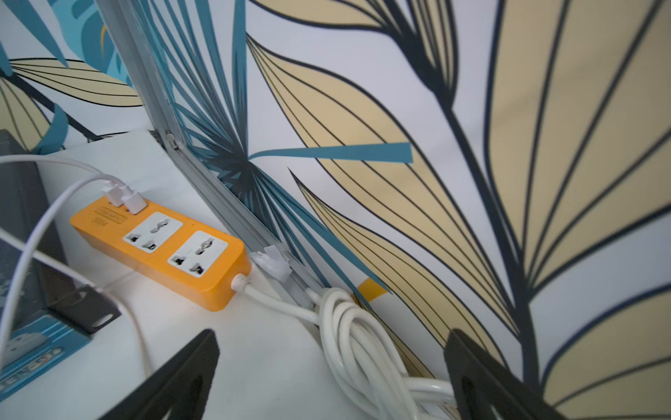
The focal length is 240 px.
Operator: After a 67mm push forward along its pointing axis, is the end effector still shy of the orange power strip at <162, 247>? True or false?
Robot: true
Operator: The orange power strip at <162, 247>, left of the hand or right of it?
Robot: left
